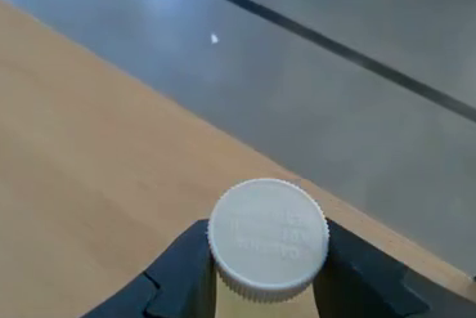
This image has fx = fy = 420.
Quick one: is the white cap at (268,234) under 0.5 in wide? No.
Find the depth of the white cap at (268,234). 8.9 cm.
